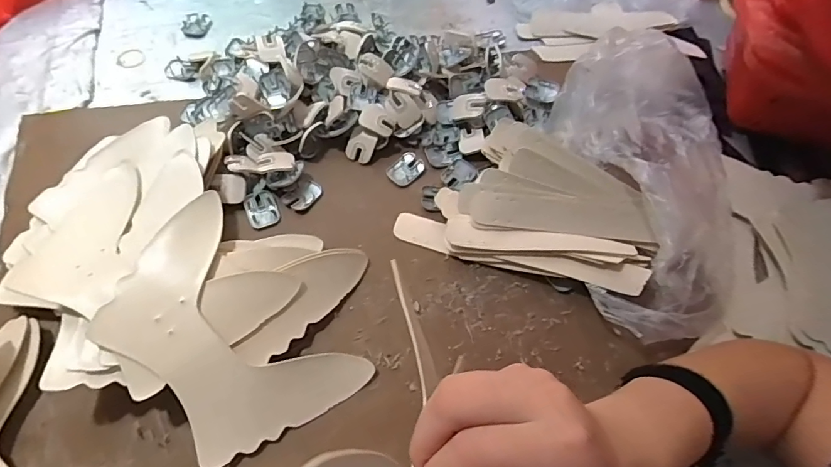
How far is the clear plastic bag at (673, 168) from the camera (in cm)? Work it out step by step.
Endpoints: (609, 31), (691, 338)
Real size ≈ 31.5 cm
Size in pixels = sqrt((691 - 609)^2 + (338 - 31)^2) = 318 px
Focal length ≈ 460 px
Depth = focal length * real size / size in pixels = 460 * 31.5 / 318 = 45.6 cm
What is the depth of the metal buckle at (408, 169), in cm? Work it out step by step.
Endpoints: (394, 184), (420, 158)
Real size ≈ 4.0 cm
Size in pixels = sqrt((420 - 394)^2 + (184 - 158)^2) = 37 px
Depth = focal length * real size / size in pixels = 460 * 4.0 / 37 = 49.7 cm
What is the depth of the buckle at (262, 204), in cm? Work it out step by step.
Endpoints: (259, 179), (274, 225)
Real size ≈ 5.0 cm
Size in pixels = sqrt((274 - 259)^2 + (225 - 179)^2) = 48 px
Depth = focal length * real size / size in pixels = 460 * 5.0 / 48 = 47.9 cm
